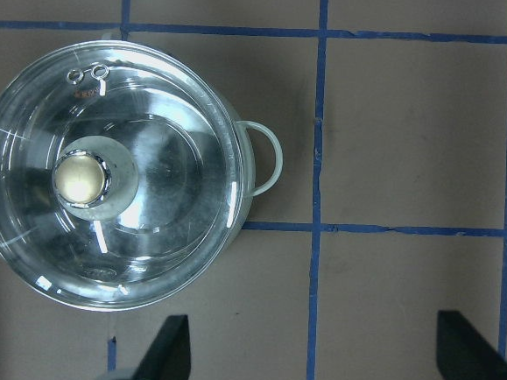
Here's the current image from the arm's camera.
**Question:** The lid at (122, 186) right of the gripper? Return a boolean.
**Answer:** False

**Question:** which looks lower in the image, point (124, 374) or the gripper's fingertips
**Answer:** Point (124, 374)

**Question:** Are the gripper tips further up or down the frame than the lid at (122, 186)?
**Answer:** Down

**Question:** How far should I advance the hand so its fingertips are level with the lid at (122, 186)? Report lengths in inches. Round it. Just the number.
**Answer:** 7

